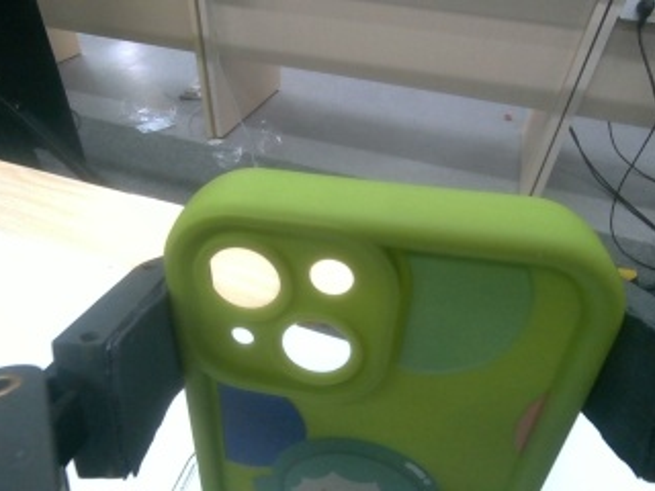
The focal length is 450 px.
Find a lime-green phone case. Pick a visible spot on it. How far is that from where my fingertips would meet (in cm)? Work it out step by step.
Where the fingertips would meet: pixel (358, 271), depth ≈ 11.2 cm
Lime-green phone case: pixel (398, 311), depth ≈ 7.6 cm
Ahead = object depth − fingertip depth = 7.6 − 11.2 = -3.6 cm
Right of the fingertips ≈ 0.4 cm
Down from the fingertips ≈ 0.5 cm
Straight-line distance = √(ahead² + right² + down²) = √((-3.6)² + 0.4² + 0.5²) = 3.7 cm
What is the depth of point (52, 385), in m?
0.066
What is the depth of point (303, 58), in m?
1.487
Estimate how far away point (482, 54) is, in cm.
131.3
